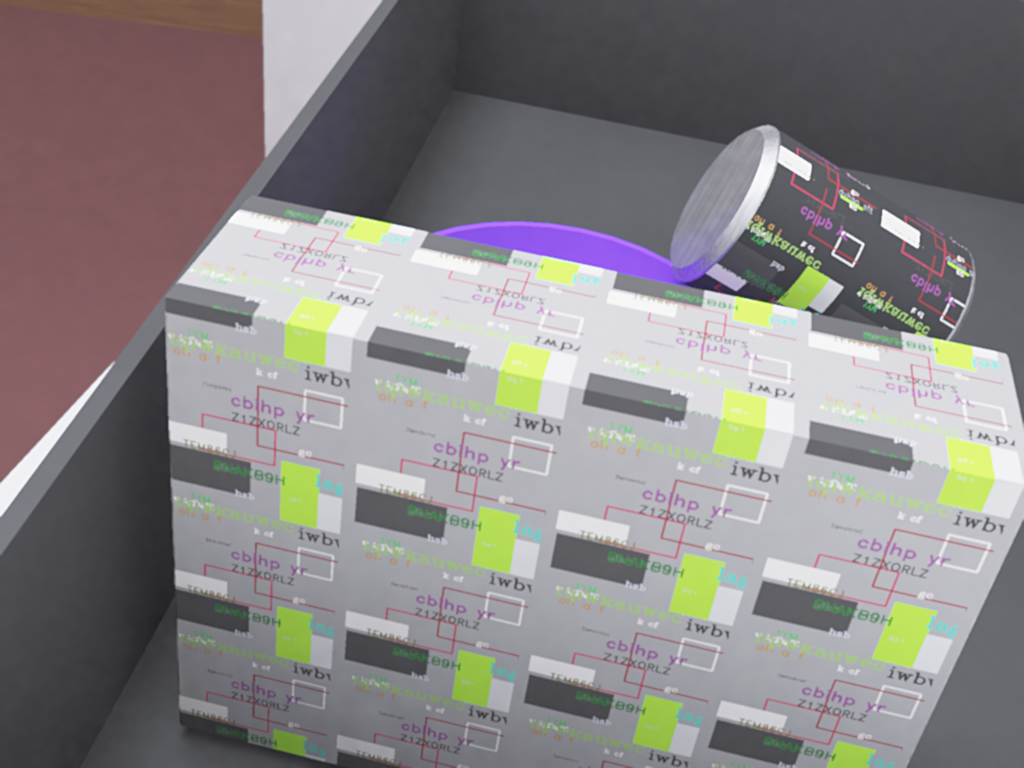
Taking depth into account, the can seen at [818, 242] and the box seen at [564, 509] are 22.4 cm apart.
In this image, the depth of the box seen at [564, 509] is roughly 33.8 cm.
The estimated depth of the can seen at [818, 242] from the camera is 51.2 cm.
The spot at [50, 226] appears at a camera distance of 222.9 cm.
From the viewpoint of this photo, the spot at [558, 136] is 75.8 cm away.
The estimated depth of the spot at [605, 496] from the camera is 33.3 cm.
